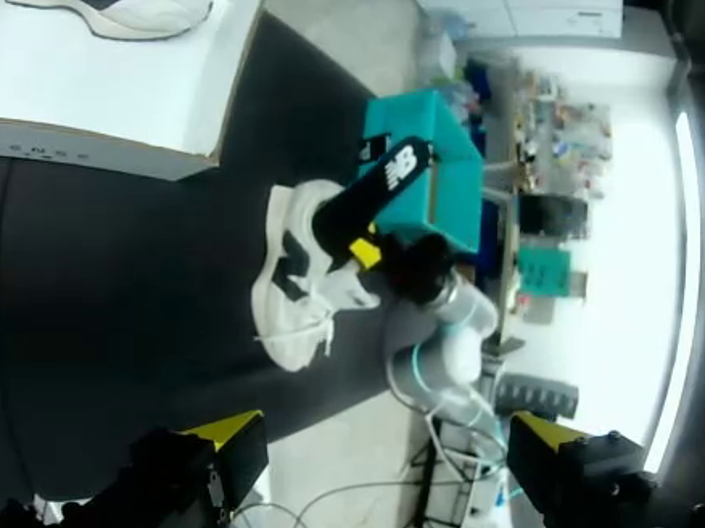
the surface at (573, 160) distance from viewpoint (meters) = 2.72
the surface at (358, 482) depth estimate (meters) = 2.14
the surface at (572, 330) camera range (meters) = 2.59
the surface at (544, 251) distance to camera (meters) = 2.55
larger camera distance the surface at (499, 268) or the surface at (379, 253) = surface at (499, 268)
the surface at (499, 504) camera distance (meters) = 2.55
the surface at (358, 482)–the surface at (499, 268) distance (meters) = 2.11
